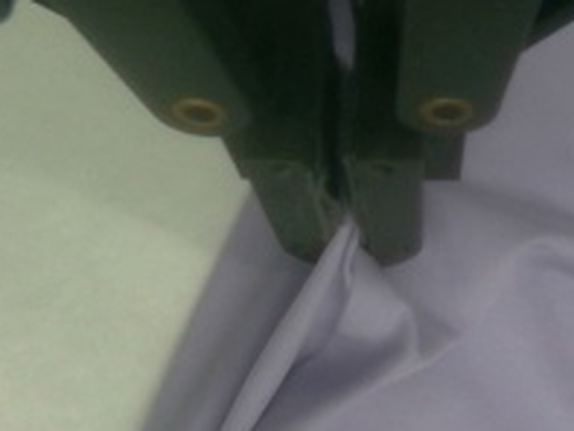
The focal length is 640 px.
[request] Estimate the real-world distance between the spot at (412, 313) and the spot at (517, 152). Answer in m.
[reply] It's about 0.033 meters.
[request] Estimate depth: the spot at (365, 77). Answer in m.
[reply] Around 0.078 meters.
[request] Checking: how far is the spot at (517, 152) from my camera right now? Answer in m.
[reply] It's 0.105 meters away.
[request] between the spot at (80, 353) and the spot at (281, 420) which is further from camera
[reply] The spot at (80, 353).
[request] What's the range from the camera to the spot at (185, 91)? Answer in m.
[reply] Its depth is about 0.070 meters.
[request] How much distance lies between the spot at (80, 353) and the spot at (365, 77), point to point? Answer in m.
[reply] Straight line: 0.075 meters.
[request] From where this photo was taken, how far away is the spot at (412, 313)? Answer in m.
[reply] It's roughly 0.101 meters from the lens.
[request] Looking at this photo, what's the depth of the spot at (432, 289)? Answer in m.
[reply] Looks like 0.103 meters.
